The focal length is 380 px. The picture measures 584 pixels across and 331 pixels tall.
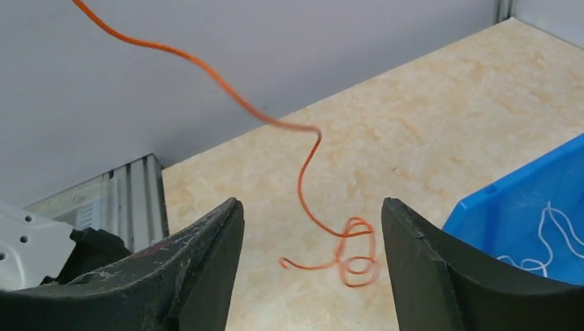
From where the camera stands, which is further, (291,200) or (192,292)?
(291,200)

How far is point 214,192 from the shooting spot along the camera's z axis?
1.899 ft

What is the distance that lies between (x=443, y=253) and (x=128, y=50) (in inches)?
22.88

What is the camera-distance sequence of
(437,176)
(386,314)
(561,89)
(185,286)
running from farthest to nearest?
(561,89) → (437,176) → (386,314) → (185,286)

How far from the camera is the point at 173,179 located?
62.6cm

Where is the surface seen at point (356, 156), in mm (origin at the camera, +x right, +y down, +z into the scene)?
(94, -13, 549)

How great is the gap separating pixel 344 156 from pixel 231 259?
0.438 m

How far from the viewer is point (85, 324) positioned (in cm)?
5.2

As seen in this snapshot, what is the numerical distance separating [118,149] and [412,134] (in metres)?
0.480

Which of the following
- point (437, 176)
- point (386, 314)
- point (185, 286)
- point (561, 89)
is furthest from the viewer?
point (561, 89)

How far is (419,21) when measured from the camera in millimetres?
685

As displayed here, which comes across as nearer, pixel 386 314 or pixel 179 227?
pixel 386 314

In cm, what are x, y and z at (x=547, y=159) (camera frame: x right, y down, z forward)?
(23.2, -0.5, 32.4)

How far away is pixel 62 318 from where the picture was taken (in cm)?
4.9

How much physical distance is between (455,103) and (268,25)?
0.319 m

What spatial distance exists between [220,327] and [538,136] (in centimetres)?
51.2

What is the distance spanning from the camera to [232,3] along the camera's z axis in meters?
0.566

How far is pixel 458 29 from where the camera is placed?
72.2cm

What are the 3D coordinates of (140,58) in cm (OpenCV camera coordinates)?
(-22.3, -16.0, 57.7)

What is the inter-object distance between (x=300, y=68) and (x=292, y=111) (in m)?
0.087

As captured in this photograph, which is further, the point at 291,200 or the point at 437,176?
the point at 291,200

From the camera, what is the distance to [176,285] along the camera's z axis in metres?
0.083

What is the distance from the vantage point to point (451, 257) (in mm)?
84
